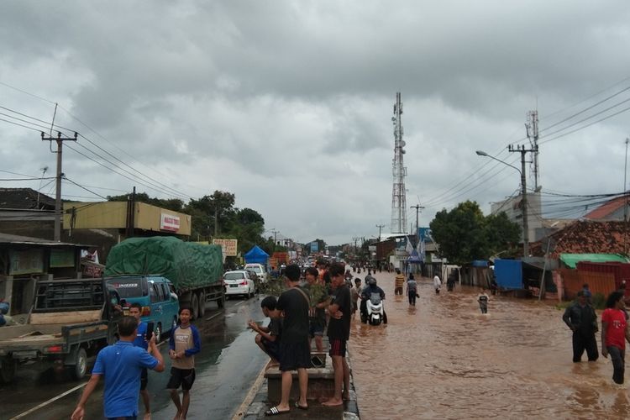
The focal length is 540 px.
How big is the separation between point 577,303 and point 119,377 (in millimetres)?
9326

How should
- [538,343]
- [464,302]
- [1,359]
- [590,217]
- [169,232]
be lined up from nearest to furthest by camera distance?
1. [1,359]
2. [538,343]
3. [464,302]
4. [169,232]
5. [590,217]

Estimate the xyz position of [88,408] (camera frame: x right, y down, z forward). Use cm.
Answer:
(-322, 282, 770)

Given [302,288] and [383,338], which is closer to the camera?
[302,288]

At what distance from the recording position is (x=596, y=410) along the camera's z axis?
7.68 metres

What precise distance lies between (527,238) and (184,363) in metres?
29.0

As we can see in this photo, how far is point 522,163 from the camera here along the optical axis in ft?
107

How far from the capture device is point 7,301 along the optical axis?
60.2 ft

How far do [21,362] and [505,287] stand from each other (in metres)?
30.2

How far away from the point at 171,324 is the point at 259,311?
819 cm

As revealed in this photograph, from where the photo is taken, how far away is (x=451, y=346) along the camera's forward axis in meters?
13.7

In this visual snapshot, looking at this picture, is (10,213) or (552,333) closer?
(552,333)

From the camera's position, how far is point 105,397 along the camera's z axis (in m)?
4.42

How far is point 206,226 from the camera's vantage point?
7206 cm

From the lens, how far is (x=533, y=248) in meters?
37.1

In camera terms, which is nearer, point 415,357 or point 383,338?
point 415,357

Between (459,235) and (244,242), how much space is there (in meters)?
31.1

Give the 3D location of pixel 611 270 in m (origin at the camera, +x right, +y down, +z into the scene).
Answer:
(14.27, 2.89, 26.03)

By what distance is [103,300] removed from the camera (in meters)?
11.1

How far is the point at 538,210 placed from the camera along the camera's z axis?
63219mm

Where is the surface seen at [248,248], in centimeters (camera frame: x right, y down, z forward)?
(-889, 509, 7212)

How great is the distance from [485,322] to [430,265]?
5087 cm

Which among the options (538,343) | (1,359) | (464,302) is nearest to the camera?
(1,359)
